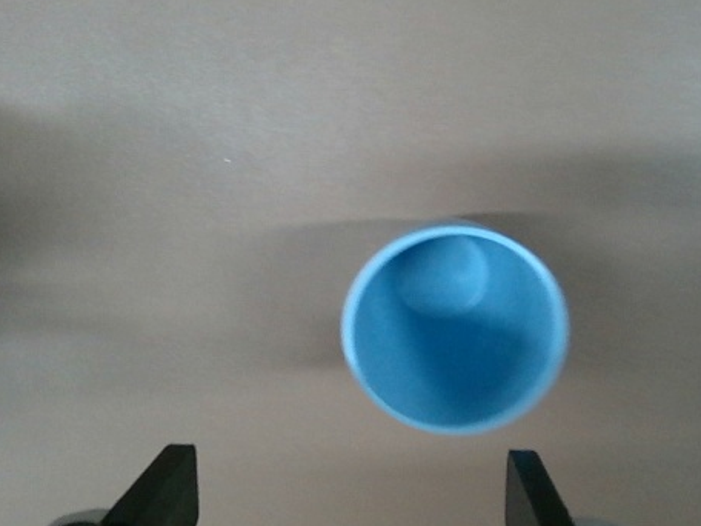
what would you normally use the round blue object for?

holding drinks

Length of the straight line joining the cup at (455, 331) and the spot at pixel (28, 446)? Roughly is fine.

0.25 m

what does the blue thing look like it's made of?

it looks like it's made of plastic.

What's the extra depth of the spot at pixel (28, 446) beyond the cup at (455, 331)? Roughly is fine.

0.05 m

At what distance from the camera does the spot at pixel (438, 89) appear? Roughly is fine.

0.29 m

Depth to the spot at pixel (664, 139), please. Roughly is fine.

0.28 m

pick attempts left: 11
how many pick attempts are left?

11 attempts

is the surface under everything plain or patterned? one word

plain

